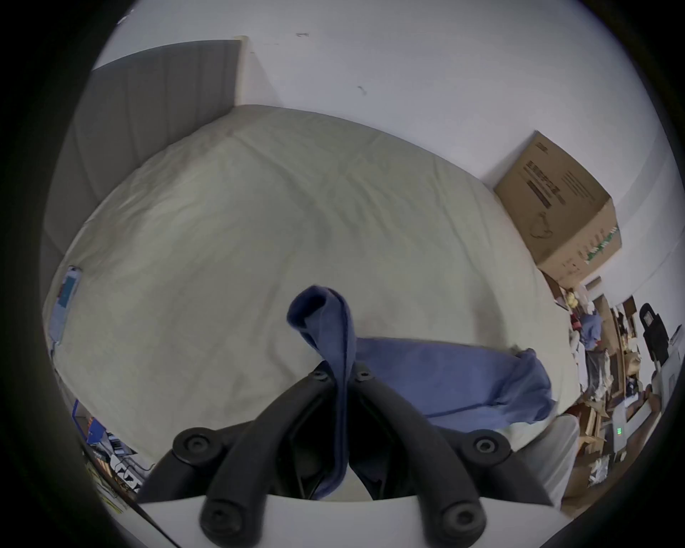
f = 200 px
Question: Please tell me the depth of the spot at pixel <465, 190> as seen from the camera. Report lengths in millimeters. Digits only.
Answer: 695

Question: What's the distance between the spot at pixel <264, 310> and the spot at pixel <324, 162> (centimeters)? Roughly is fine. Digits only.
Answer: 41

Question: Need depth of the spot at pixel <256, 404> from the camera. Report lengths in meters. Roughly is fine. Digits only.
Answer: 0.19

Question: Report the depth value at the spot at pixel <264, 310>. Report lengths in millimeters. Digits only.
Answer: 248

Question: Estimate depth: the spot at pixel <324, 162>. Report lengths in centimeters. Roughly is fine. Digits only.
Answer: 48

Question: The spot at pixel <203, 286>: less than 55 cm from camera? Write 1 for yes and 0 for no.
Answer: 1

